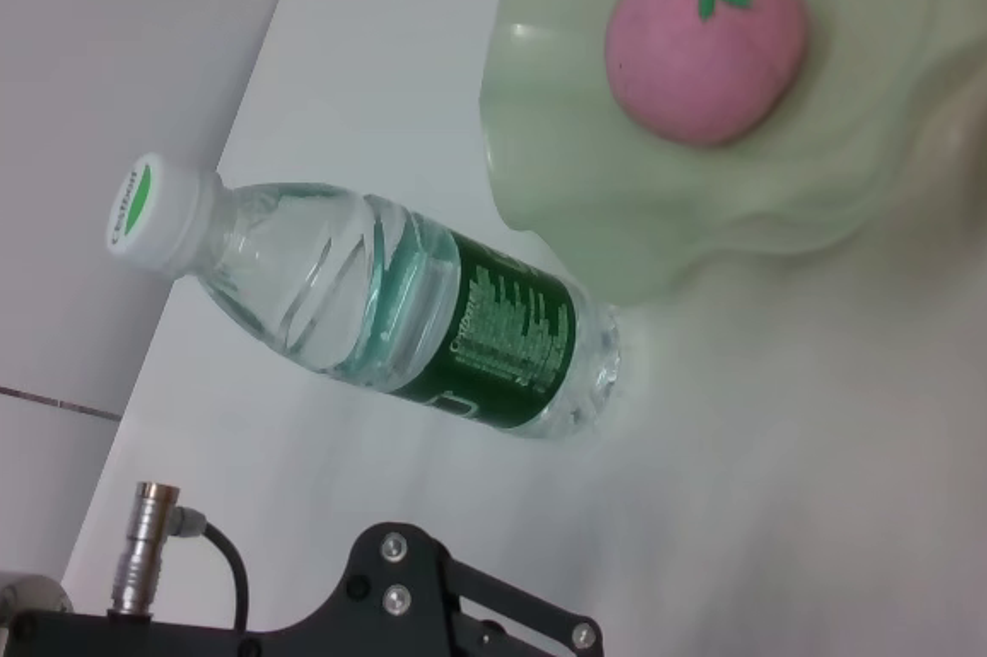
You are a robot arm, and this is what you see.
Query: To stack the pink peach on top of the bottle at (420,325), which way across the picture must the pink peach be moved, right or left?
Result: left
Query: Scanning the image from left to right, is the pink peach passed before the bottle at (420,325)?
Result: no
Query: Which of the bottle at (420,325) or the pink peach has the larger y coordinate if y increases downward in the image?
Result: the bottle
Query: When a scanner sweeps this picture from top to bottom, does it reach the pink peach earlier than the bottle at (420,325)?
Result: yes
